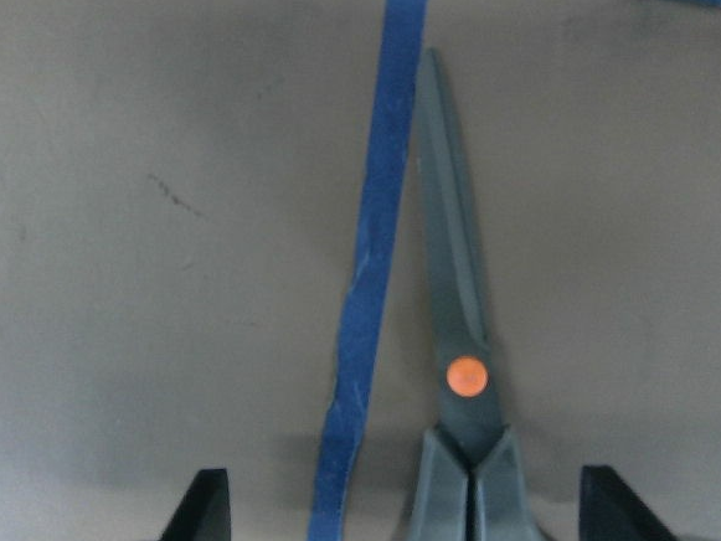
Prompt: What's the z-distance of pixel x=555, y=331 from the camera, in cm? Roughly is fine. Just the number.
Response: 15

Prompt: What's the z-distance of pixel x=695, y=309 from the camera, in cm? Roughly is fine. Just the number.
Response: 15

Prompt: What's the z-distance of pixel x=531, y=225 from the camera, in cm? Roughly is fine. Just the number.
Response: 15

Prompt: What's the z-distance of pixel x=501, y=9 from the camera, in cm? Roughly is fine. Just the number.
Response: 14

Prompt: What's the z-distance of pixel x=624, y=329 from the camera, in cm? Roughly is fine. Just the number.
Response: 15

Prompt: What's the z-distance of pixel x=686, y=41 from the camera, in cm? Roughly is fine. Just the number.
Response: 14

